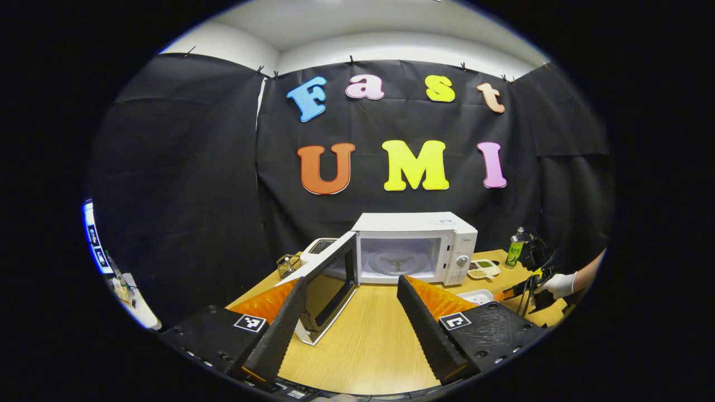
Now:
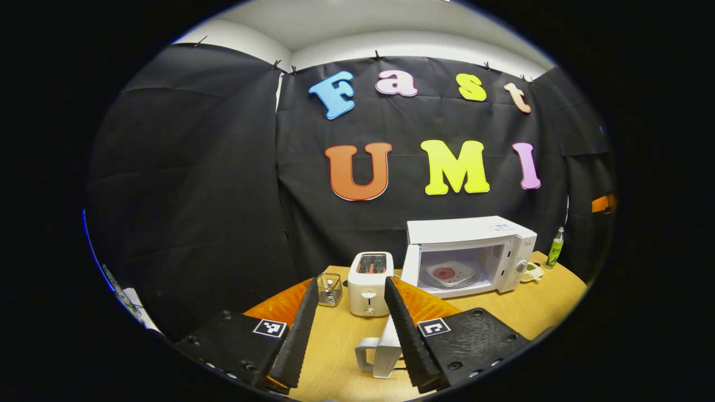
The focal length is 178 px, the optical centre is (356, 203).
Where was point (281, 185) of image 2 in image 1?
[259, 180]
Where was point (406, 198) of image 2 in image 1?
[367, 193]
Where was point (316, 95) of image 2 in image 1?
[293, 100]
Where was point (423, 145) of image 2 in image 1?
[384, 145]
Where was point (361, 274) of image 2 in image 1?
[312, 254]
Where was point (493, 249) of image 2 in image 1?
[435, 242]
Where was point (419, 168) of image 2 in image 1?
[379, 166]
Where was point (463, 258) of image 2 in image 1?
[409, 249]
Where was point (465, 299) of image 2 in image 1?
hidden
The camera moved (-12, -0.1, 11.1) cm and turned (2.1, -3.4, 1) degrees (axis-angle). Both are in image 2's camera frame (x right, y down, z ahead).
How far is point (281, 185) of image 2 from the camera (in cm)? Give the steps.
Same point in image 1: (259, 180)
Lens distortion: too large to triangulate
Depth ≈ 79.3 cm
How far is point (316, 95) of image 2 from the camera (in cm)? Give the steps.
Same point in image 1: (293, 100)
Lens distortion: too large to triangulate
Depth ≈ 77.9 cm
